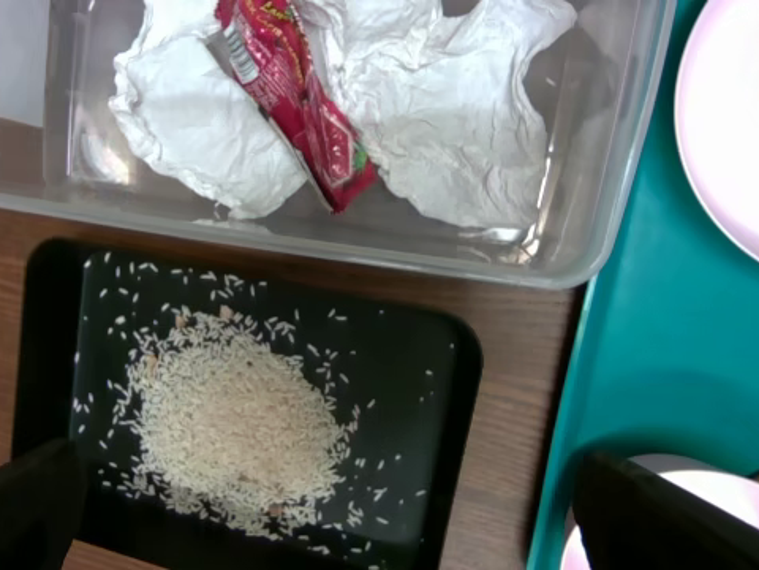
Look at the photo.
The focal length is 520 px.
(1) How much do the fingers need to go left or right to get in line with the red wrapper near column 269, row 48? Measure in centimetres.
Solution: Left 3.3 cm.
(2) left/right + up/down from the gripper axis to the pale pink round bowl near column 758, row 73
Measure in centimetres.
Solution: Right 20.7 cm, then up 5.6 cm.
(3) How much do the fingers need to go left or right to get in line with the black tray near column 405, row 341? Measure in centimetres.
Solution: Right 4.3 cm.
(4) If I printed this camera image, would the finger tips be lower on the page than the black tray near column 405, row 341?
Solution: Yes.
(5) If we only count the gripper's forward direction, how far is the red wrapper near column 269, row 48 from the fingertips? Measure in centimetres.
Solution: 22.6 cm.
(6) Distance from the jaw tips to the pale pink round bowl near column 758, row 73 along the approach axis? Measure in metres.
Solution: 0.197 m.
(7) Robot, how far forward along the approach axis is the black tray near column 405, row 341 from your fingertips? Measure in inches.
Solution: 7.4 in.
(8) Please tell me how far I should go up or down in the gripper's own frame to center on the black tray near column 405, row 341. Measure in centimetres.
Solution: Down 9.0 cm.
